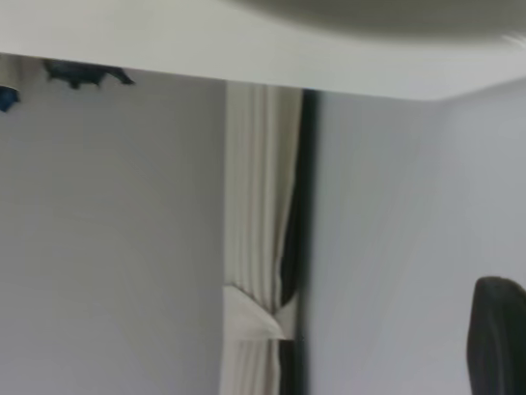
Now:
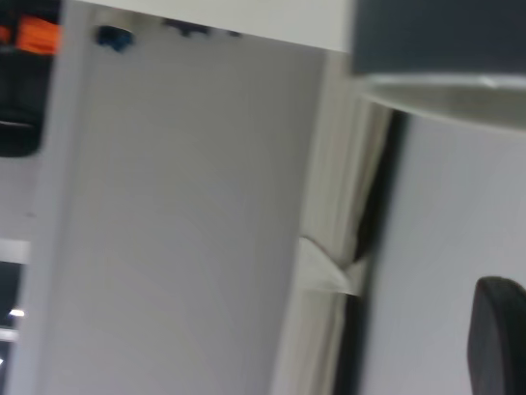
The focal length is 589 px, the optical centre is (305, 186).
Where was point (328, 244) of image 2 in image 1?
[254, 290]
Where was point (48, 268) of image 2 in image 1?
out of view
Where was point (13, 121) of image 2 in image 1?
out of view
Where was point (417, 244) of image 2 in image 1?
[345, 275]
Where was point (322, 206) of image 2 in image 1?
[244, 250]
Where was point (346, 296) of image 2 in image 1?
[280, 343]
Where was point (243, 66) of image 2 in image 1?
[145, 115]
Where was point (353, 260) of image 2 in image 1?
[282, 303]
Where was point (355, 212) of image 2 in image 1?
[278, 252]
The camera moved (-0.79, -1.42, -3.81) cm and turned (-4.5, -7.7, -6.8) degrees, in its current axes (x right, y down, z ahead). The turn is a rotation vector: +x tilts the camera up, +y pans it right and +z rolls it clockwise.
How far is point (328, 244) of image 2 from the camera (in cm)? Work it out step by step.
Match in image 1: (254, 290)
Lens distortion: small
With the camera's turn undone = (254, 290) rotated by (4.5, 7.7, 6.8) degrees = (324, 241)
Disparity in x = 324 - 328 = -4 px, too small to triangulate
Depth by eye ~ 123.6 cm
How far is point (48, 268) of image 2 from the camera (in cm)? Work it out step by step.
Match in image 1: out of view, so can't triangulate
Depth by eye ~ 148.5 cm
